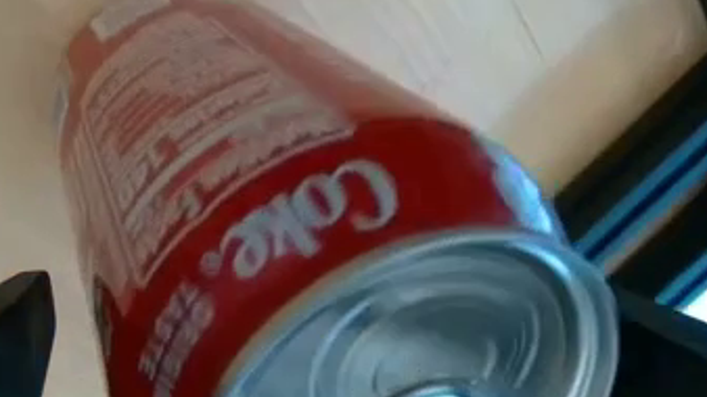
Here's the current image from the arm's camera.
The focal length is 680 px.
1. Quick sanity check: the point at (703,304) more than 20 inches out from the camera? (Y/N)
N
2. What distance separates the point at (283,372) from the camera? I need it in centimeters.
I'd say 7.5 centimeters.
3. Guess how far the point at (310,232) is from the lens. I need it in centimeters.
Maybe 7.3 centimeters.
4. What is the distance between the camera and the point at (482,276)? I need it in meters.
Roughly 0.081 meters from the viewpoint.
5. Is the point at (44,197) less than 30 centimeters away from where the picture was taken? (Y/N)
Y
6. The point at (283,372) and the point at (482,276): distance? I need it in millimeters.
Looks like 25 millimeters.
